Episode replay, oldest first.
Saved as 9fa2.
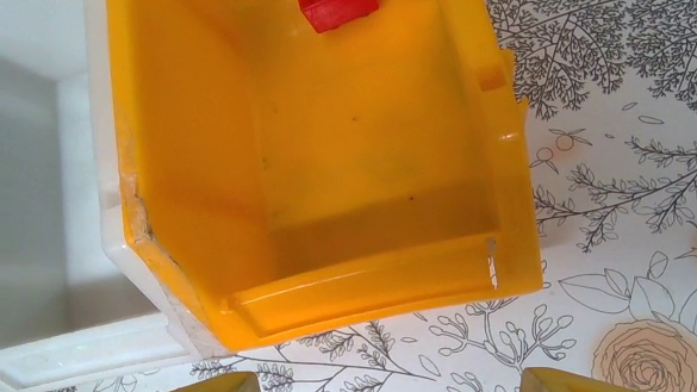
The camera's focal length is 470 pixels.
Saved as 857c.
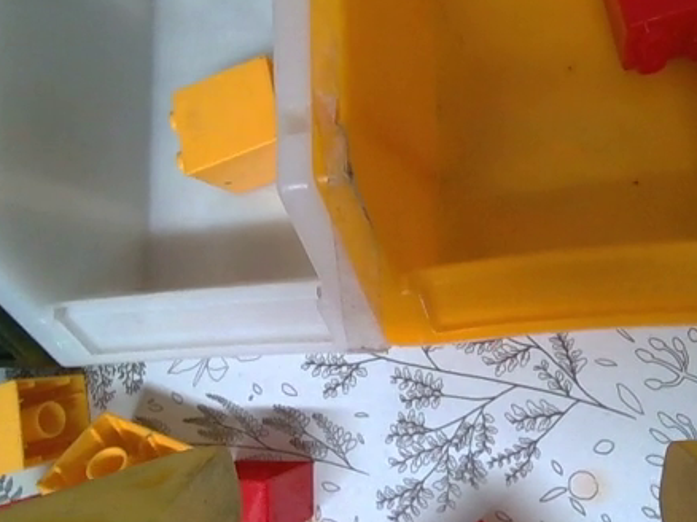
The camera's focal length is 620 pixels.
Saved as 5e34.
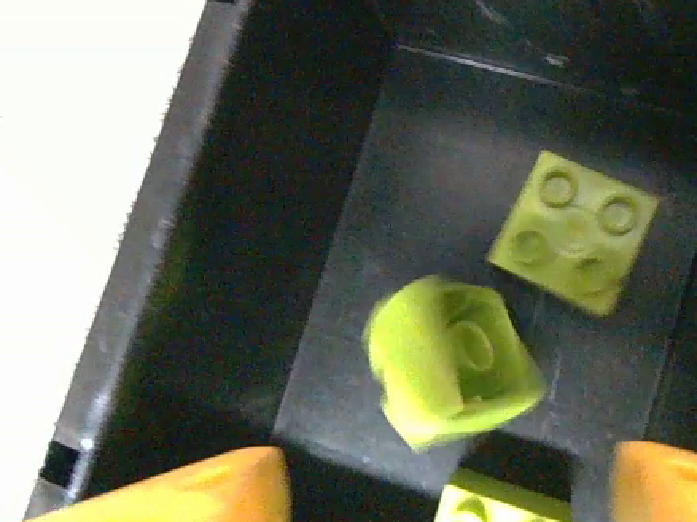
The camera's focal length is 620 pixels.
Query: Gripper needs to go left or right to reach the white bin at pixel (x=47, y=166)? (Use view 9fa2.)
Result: Left.
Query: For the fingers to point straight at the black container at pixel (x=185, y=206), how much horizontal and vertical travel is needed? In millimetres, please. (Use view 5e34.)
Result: Left by 47 mm, up by 30 mm.
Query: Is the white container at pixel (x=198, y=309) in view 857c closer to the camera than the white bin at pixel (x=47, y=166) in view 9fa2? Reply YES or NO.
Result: YES.
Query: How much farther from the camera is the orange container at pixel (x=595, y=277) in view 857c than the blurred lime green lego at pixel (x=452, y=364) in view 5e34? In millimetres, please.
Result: 23 mm.
